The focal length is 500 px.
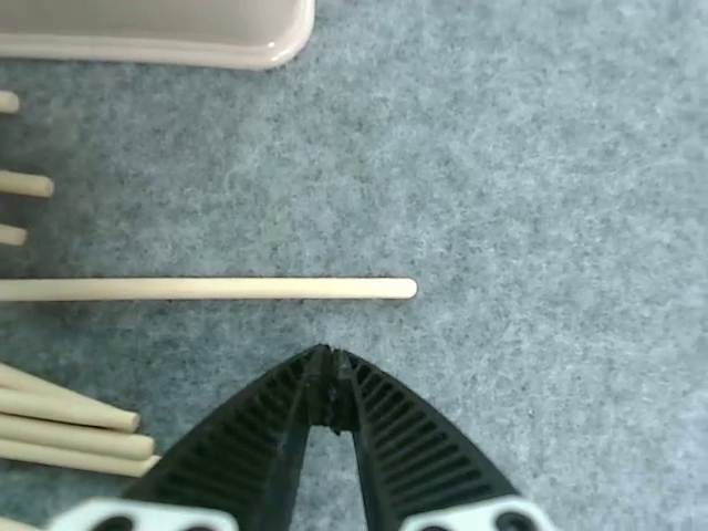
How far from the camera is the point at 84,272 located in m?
0.137

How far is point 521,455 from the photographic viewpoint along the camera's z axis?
0.450 ft

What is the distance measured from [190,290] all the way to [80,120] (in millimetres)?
60

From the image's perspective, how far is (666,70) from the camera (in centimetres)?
15.9

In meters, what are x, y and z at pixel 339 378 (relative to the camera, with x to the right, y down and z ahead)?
(-0.006, 0.025, 0.111)

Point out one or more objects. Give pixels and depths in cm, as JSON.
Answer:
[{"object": "basket", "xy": [166, 33], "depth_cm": 14.2}]

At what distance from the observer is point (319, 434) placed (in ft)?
0.443

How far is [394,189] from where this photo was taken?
14.7cm

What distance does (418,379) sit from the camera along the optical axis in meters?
0.139

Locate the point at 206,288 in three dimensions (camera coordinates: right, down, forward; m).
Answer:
(-0.044, 0.006, 0.135)

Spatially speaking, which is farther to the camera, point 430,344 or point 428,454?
point 430,344

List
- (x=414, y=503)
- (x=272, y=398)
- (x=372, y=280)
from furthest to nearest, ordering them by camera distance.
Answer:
1. (x=372, y=280)
2. (x=272, y=398)
3. (x=414, y=503)

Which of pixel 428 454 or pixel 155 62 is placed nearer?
pixel 428 454

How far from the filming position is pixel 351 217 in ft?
0.474

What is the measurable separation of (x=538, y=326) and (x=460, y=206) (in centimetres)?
4.1

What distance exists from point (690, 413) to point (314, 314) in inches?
4.36

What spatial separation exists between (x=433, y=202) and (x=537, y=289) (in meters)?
0.039

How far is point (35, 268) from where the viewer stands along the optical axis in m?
0.136
